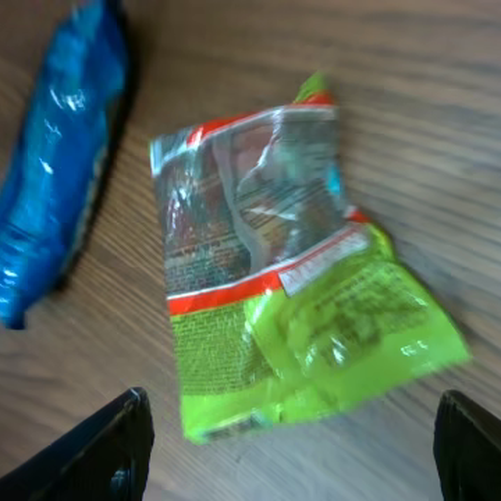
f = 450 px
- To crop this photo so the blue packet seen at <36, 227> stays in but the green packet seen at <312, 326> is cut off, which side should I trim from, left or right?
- right
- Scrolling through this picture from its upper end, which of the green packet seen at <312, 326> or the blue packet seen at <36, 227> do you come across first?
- the blue packet
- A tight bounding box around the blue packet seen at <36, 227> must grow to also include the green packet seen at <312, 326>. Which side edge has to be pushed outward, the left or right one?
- right
